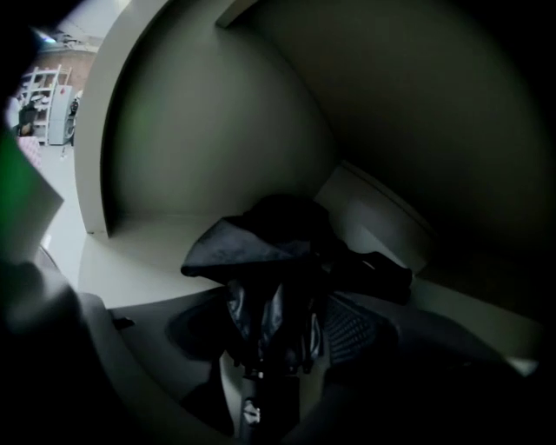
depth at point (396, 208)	8.6 inches
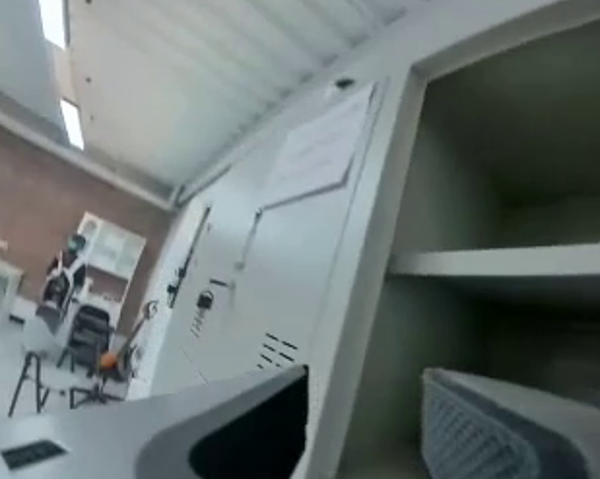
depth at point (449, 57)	9.8 inches
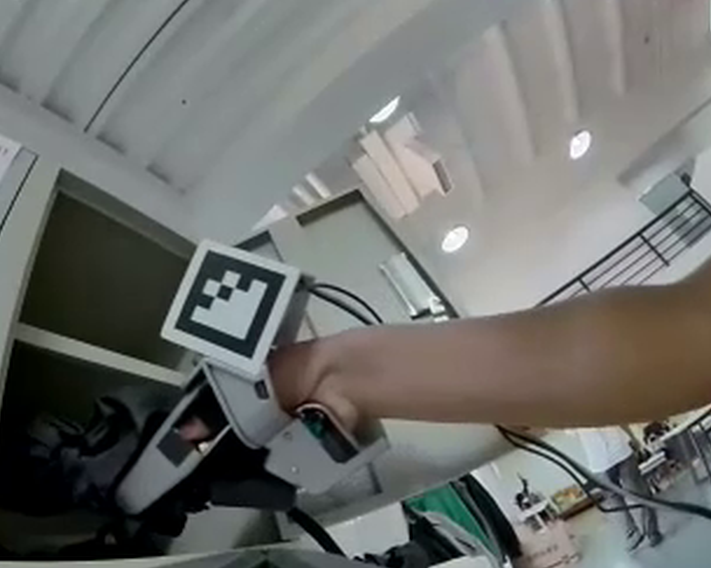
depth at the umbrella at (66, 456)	6.9 inches
